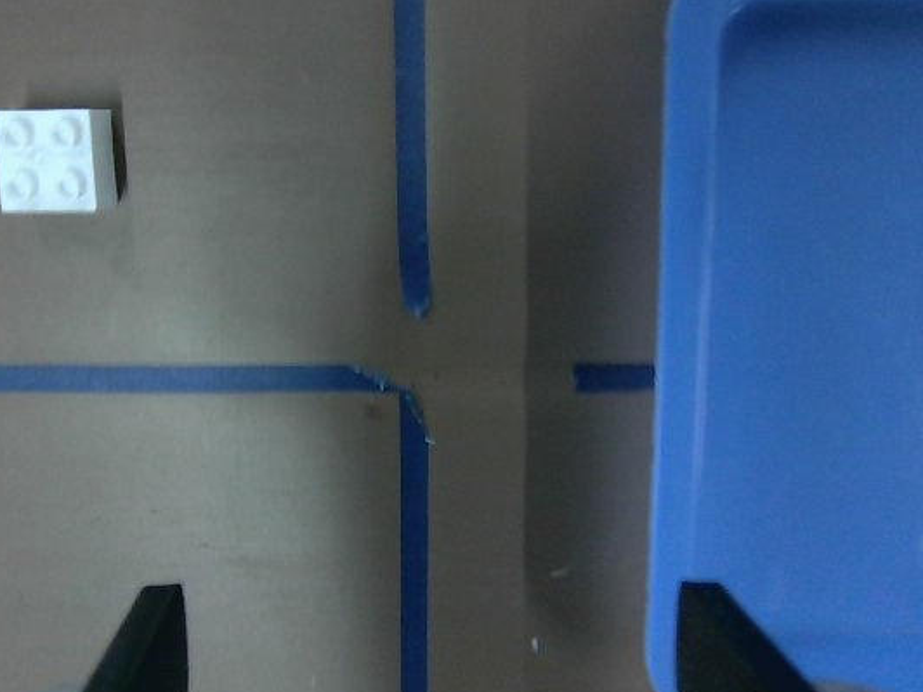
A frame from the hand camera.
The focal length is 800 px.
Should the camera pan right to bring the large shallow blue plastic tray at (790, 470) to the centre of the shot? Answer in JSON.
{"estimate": "yes"}

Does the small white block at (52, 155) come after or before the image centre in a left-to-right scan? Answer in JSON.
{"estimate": "before"}

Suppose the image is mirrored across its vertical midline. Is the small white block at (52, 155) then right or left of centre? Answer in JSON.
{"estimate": "right"}

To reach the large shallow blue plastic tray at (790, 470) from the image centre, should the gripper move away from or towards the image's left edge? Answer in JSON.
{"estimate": "away from"}

